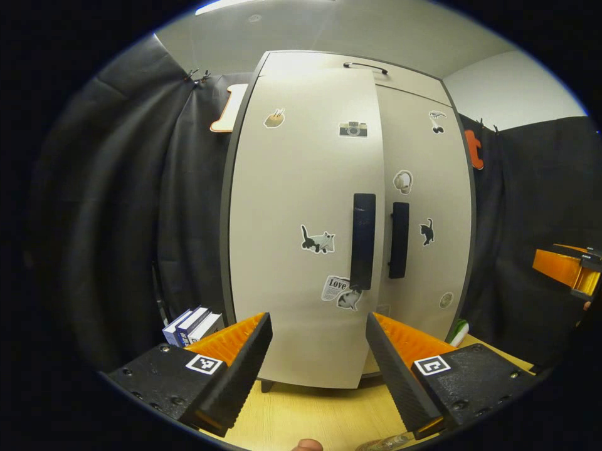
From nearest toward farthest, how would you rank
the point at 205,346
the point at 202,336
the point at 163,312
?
1. the point at 205,346
2. the point at 202,336
3. the point at 163,312

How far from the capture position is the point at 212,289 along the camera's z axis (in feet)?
2.261

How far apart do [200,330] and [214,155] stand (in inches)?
26.39

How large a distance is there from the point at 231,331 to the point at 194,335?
405 mm

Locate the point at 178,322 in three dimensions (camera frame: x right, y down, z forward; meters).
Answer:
(-0.333, 0.285, 0.397)

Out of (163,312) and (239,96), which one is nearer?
(163,312)

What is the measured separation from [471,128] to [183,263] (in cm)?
147.7

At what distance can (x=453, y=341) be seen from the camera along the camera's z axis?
38.2 centimetres

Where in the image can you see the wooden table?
(309, 416)

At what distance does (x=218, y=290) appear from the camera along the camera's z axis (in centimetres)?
68.9

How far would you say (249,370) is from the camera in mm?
78

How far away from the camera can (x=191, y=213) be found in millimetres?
670

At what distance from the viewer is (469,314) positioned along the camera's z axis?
27.80 inches

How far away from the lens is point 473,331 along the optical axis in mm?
717

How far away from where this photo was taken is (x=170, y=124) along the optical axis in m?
0.597

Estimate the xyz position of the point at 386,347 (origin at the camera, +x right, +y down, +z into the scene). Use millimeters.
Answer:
(44, 75, 82)

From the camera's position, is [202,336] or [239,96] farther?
[239,96]

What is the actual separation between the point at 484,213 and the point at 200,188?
49.13 inches
